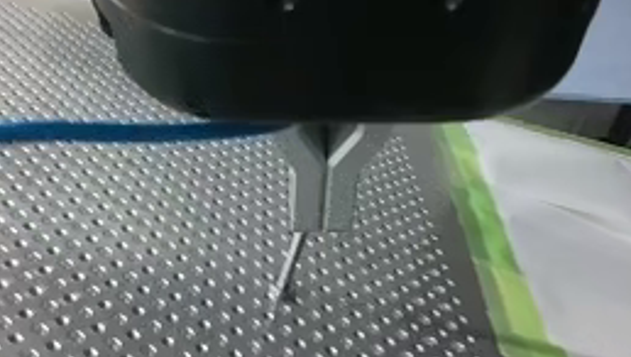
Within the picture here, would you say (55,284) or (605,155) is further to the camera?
(605,155)

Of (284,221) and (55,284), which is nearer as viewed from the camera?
(55,284)

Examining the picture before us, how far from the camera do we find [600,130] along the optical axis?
1479 mm

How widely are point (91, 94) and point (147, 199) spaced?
168mm

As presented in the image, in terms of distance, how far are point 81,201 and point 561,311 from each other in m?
0.365

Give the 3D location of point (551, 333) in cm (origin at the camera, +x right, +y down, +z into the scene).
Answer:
(16.8, 11.1, 54.6)

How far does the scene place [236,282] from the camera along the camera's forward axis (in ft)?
1.592

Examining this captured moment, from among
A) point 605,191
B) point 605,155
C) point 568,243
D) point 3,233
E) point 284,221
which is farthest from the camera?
point 605,155

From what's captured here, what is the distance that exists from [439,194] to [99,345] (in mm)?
373

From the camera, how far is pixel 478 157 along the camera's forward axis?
78.9 cm

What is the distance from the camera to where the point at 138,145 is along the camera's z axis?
0.599m

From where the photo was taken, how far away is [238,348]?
433 mm

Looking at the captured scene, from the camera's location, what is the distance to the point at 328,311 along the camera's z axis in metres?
0.490

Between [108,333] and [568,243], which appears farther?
[568,243]

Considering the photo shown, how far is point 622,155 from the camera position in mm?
932

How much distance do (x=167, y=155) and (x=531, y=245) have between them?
32.2cm

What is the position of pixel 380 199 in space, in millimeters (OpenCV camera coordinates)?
(56, 18, 646)

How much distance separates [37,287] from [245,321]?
0.411 feet

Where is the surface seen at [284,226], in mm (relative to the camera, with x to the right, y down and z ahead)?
(-23, 36, 562)

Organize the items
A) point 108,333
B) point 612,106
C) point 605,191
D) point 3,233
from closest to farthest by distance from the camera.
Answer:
point 108,333, point 3,233, point 605,191, point 612,106

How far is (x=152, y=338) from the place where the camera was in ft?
1.372

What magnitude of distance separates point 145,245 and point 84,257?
43 mm

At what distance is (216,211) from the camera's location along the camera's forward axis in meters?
0.551
